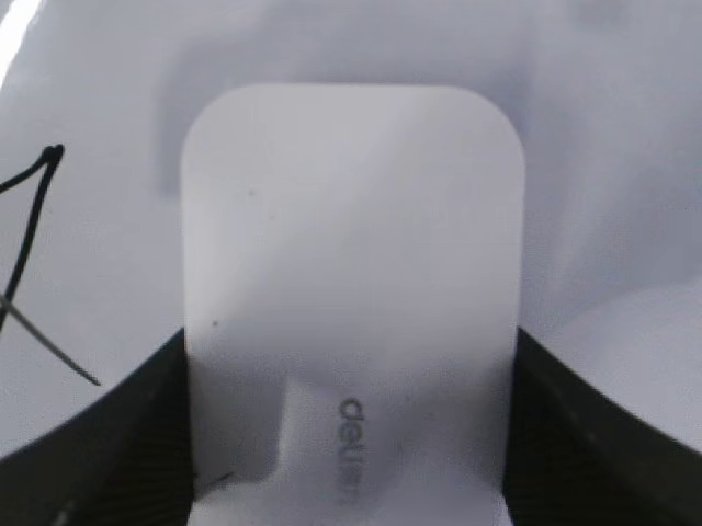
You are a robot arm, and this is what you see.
Along the depth axis, the spot at pixel (576, 294) lies beyond the eraser seen at (351, 275) by 3.2cm.
Between the spot at pixel (136, 269) and the spot at pixel (411, 125), the one closer to the camera is the spot at pixel (411, 125).
The distance from the camera to the spot at pixel (442, 483) is 10.5cm.
